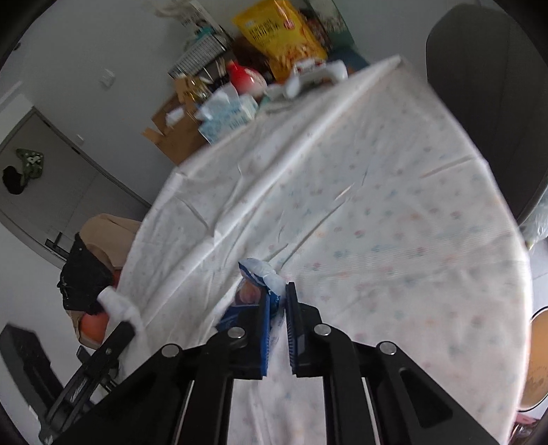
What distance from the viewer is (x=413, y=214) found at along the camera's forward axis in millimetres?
153

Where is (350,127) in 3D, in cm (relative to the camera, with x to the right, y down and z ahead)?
(10.3, -13.0, 25.8)

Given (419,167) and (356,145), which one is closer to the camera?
(419,167)

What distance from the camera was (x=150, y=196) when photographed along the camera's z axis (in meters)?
1.581

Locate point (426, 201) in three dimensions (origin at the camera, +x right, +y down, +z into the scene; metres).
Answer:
(0.131, -0.021, 0.151)

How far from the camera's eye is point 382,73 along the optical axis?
28.2cm

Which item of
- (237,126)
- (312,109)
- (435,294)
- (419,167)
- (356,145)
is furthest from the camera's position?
(237,126)

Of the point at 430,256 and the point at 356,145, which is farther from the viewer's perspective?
the point at 356,145

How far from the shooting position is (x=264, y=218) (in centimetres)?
25.1

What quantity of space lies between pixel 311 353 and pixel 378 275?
0.105 m

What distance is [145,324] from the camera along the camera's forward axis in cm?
27.0

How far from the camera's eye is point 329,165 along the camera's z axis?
241 millimetres

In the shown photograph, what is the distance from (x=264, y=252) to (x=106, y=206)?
5.817 ft

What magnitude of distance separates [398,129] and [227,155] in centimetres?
31.9

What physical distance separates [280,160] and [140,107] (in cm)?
113.6

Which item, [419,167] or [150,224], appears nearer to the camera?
[419,167]

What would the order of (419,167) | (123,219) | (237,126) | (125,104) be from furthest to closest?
(125,104) > (123,219) > (237,126) > (419,167)

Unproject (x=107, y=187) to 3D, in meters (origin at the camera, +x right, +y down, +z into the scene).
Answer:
(-1.391, -0.320, 1.384)

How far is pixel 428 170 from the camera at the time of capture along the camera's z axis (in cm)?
16.4

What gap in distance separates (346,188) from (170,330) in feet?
0.905

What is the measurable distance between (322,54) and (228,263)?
26.38 inches

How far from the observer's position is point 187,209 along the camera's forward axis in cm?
38.5

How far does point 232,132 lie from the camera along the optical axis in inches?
18.10
